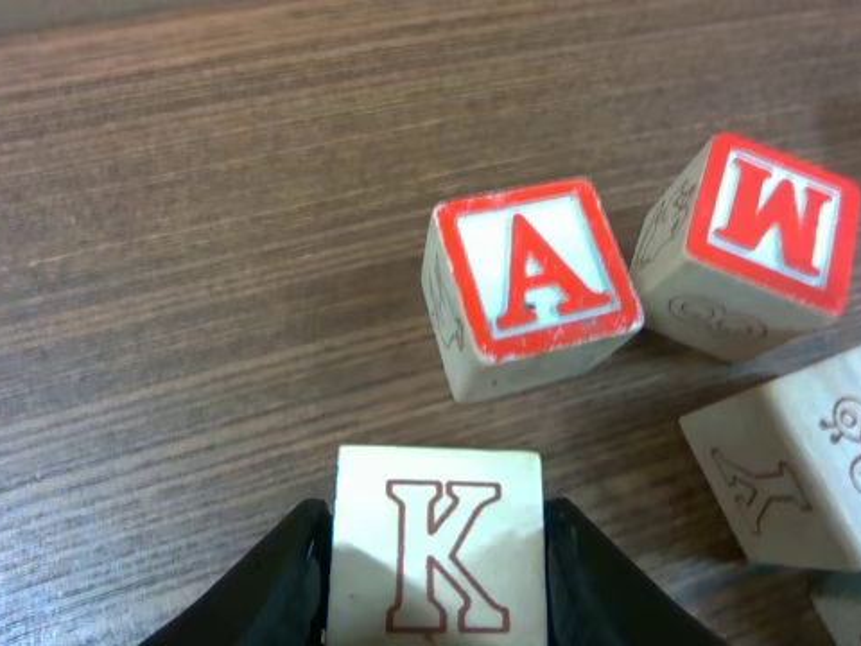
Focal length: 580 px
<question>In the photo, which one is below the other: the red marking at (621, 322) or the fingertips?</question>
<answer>The fingertips</answer>
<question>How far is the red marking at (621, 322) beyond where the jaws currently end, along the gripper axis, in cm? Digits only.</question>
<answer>1.5</answer>
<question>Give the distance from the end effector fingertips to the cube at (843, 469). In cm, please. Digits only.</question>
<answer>6.6</answer>
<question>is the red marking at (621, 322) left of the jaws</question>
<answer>Nope</answer>
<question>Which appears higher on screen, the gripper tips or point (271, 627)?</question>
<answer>The gripper tips</answer>
